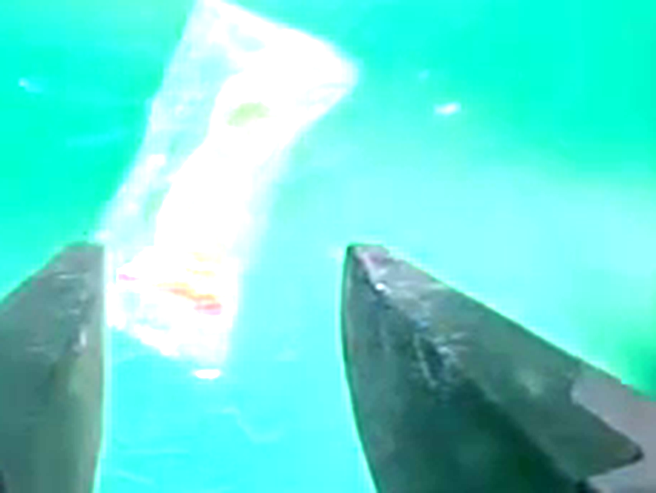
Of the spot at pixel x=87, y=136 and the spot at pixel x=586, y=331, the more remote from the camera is the spot at pixel x=586, y=331.
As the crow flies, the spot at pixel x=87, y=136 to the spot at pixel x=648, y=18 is 139 millimeters.
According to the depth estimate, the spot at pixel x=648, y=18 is 238 millimeters from the camera.
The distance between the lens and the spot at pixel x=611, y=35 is 235 millimeters.
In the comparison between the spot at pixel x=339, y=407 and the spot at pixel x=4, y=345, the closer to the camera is the spot at pixel x=4, y=345.
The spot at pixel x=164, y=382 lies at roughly 217 millimeters from the camera.
